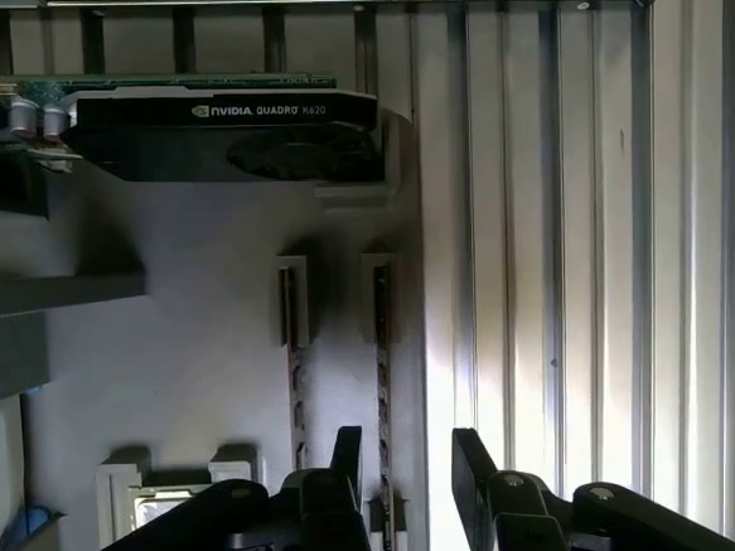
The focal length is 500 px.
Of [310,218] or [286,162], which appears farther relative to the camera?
[310,218]

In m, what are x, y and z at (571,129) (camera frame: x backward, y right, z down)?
(-0.216, 0.089, -0.063)

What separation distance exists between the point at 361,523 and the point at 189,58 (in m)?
0.200

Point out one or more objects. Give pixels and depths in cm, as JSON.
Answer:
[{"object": "gray tray", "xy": [198, 359], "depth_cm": 21.3}, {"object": "slatted table", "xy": [575, 232], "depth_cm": 21.8}]

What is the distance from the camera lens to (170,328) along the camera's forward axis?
0.697 feet

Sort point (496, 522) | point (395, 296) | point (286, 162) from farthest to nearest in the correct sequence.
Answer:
point (395, 296)
point (286, 162)
point (496, 522)

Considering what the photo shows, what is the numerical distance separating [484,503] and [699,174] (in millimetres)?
188

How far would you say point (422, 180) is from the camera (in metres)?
0.215

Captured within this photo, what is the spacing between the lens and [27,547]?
0.196 m

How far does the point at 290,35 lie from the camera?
214 mm

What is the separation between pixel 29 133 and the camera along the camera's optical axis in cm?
14.8

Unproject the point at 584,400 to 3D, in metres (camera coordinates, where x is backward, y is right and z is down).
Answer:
(-0.221, 0.098, 0.056)

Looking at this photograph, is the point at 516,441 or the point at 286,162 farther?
the point at 516,441

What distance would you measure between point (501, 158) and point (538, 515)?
155 mm

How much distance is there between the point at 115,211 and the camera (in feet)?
0.690

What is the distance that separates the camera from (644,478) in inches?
8.81

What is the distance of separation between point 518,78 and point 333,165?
0.097m

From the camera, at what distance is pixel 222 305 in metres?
0.212
